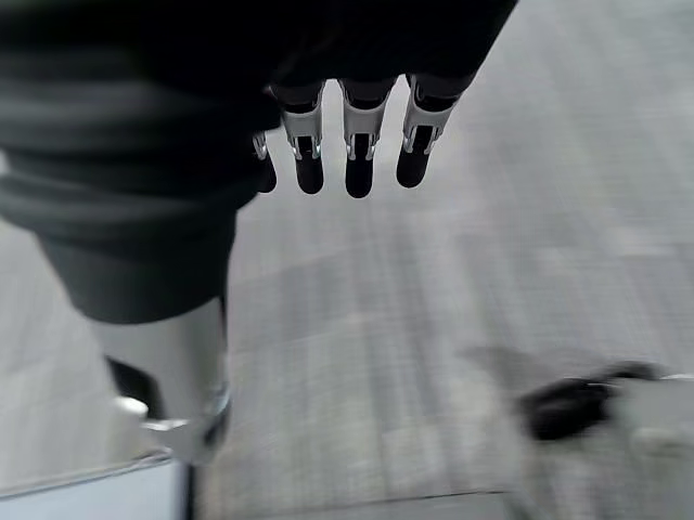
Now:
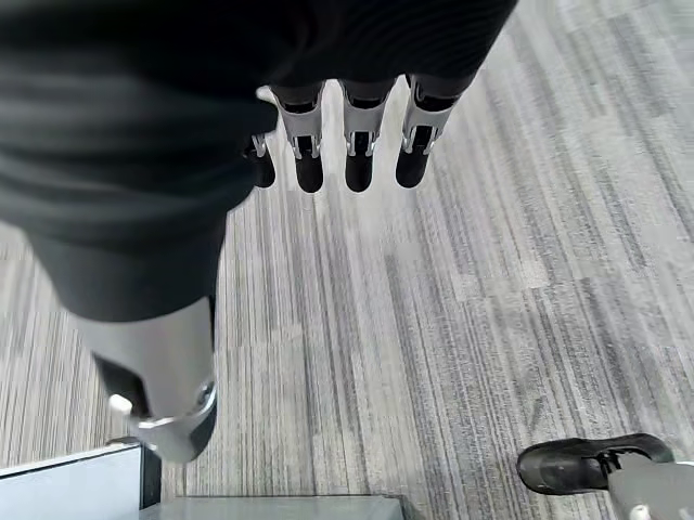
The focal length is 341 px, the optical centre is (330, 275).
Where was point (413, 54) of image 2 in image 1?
on the gripper
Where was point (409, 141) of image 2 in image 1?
on the gripper
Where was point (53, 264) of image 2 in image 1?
on the gripper
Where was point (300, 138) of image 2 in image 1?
on the gripper
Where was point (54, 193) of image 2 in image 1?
on the gripper
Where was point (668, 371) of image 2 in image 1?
out of view
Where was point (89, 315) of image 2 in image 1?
on the gripper
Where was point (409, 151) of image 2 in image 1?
on the gripper
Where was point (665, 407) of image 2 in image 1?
out of view
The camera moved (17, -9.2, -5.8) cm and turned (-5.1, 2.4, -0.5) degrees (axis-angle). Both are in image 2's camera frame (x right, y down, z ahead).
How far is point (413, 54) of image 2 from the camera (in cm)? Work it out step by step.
Same point in image 1: it moves with the camera, so can't triangulate
Depth: about 8.2 cm
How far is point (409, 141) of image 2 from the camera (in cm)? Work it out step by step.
Same point in image 1: it moves with the camera, so can't triangulate
Depth: about 15.4 cm
